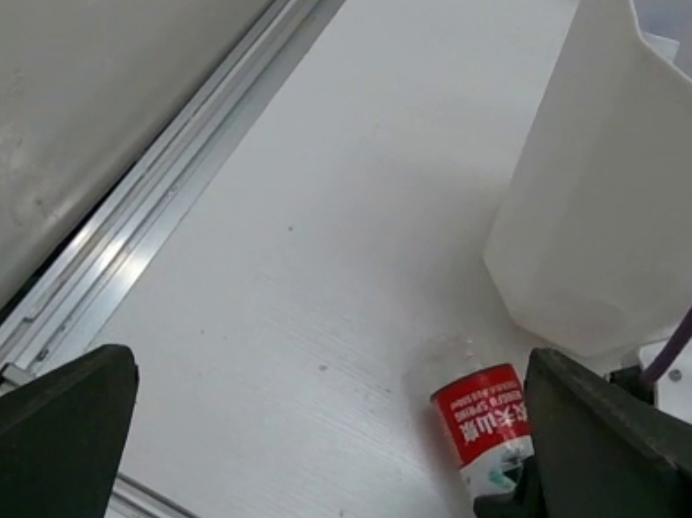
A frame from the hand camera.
Operator: Relative to the gripper, how far over to the left or right is the aluminium rail at x=151, y=232 (centimeters)?
Robot: Left 15.7cm.
Operator: How far is it, along the gripper's heading, from the fingertips to the aluminium rail at x=151, y=232 (centimeters)?
Robot: 30.4cm.
